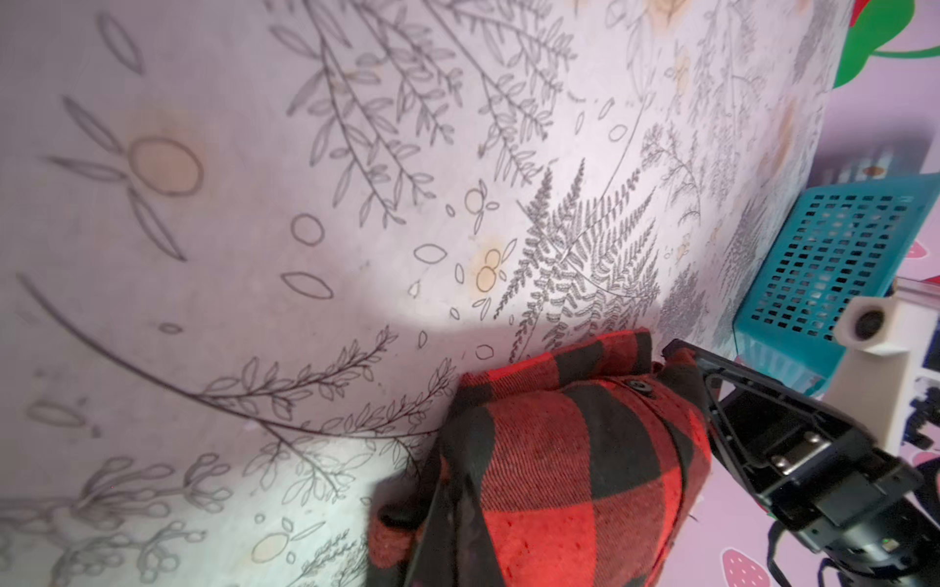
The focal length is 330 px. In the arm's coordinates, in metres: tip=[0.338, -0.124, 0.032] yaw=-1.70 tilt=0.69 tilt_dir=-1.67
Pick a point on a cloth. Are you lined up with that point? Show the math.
Cloth: at (569, 471)
Spot straight below the gripper: (413, 439)
Offset right in the image ≈ 0.035 m
Offset up in the image ≈ -0.008 m
Image right, in the arm's axes = (cos(yaw), sin(yaw)) = (cos(-1.70), sin(-1.70)) = (-0.129, -0.992)
Image up, in the arm's axes = (-sin(yaw), cos(yaw)) = (0.992, -0.129)
Move = offset right × image right + offset up × image up = 0.035 × (-0.129, -0.992) + (-0.008) × (0.992, -0.129) = (-0.012, -0.034) m
Goal = tip + move = (0.338, -0.124) + (-0.012, -0.034) = (0.326, -0.158) m
Distance to move = √((-0.012)² + (-0.034)²) = 0.036 m
Lined up (within 0.02 m)? 0.036 ≥ 0.02, so no
